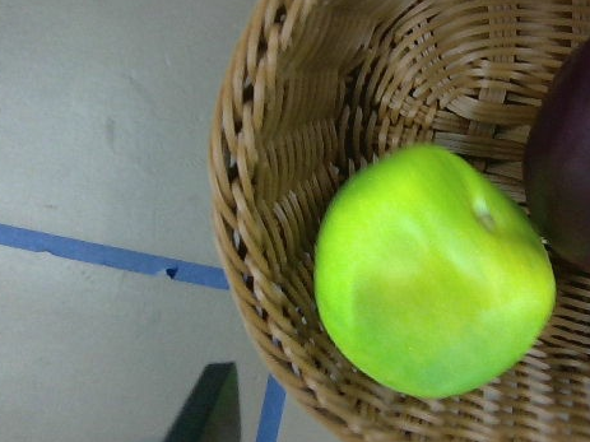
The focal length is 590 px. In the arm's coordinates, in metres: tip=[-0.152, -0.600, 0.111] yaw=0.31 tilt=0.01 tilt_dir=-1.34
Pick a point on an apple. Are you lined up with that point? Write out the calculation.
Apple: pixel (435, 280)
Spot straight below the gripper: (407, 324)
Error right in the picture ≈ 0.009 m
Error up in the picture ≈ 0.015 m
Picture right, in the arm's axes = (cos(yaw), sin(yaw)) = (cos(0.31), sin(0.31)) = (0.952, 0.305)
Picture up, in the arm's axes = (-sin(yaw), cos(yaw)) = (-0.305, 0.952)
Move = error right × picture right + error up × picture up = 0.009 × (0.952, 0.305) + 0.015 × (-0.305, 0.952) = (0.004, 0.017) m
Goal = tip + move = (-0.152, -0.600) + (0.004, 0.017) = (-0.148, -0.583) m
Length of the move = √(0.004² + 0.017²) = 0.017 m
Lined up (within 0.02 m)? 0.017 < 0.02, so yes
